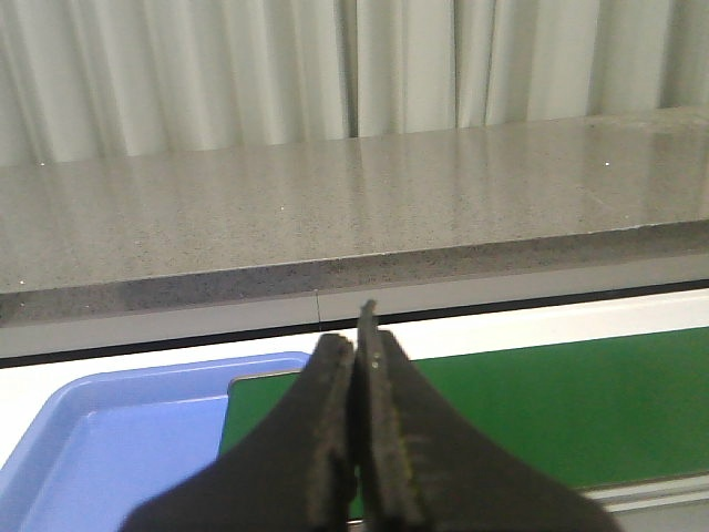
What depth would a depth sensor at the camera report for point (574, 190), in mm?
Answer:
768 mm
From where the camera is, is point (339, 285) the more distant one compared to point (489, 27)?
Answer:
nope
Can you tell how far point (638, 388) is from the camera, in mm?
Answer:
415 mm
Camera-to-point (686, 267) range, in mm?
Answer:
666 mm
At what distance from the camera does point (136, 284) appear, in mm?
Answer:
609 mm
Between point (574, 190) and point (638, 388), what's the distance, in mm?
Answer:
409 mm
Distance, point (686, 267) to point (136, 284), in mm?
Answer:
648 mm
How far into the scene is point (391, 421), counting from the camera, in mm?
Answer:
81 mm
